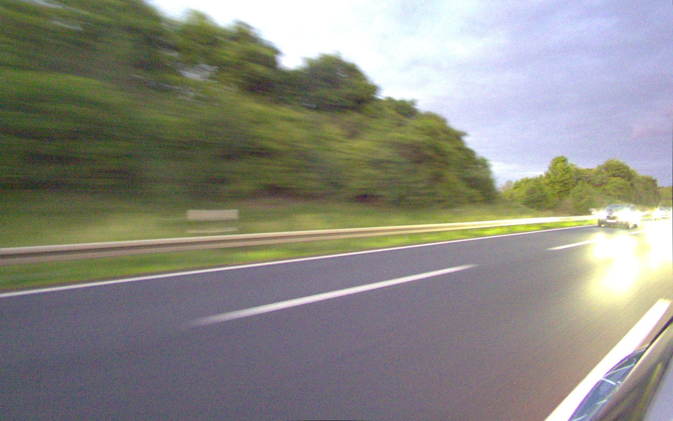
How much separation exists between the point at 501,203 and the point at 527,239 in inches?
734

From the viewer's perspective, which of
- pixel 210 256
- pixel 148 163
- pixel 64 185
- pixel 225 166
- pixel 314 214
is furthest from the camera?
pixel 314 214

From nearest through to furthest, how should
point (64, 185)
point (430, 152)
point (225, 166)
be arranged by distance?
point (64, 185) → point (225, 166) → point (430, 152)

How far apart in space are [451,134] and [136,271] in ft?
105

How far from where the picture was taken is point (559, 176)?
72392mm

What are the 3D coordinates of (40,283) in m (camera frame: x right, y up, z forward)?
(-5.59, -1.43, 6.69)

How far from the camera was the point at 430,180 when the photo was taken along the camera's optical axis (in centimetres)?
2362

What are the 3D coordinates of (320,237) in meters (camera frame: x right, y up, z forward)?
(-0.35, -0.95, 11.00)

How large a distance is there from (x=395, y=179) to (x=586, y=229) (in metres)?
11.7

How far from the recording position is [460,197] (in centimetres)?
2506

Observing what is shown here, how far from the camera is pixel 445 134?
3190 centimetres

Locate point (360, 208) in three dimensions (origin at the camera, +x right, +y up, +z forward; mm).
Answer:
(1533, -129, 19063)

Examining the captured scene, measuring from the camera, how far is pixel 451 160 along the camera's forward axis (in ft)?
83.9

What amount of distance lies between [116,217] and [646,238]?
73.8ft

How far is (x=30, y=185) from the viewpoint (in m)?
11.1

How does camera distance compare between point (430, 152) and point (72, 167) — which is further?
point (430, 152)

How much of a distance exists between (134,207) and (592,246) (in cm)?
1687

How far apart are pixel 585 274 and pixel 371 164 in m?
13.6

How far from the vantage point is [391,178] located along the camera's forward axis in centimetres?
2060

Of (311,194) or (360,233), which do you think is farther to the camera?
(311,194)

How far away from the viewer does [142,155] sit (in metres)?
13.3

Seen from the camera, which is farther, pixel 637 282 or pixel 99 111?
pixel 99 111

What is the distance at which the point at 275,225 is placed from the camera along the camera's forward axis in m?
14.2
